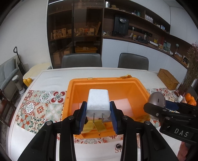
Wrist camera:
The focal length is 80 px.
Question: From the camera's point of view, is the white plug charger at 98,99 or the spot at pixel 129,95 farther away?
Answer: the spot at pixel 129,95

Question: How far is the orange box at 105,79 from where the picture was taken in inches? No need to be exact. Say it as you would aloud.
Answer: twelve inches

Question: Distance of the orange box at 105,79 relative to the white plug charger at 98,99 in inches? No need to be exact. Say it as you would aloud.
Answer: seven inches

Question: closest to cam between the spot at pixel 58,138 and the silver case at 156,100?
Answer: the silver case at 156,100

Question: As seen in the photo, which lies farther from the camera: the spot at pixel 143,65 or the spot at pixel 93,89?
Answer: the spot at pixel 143,65

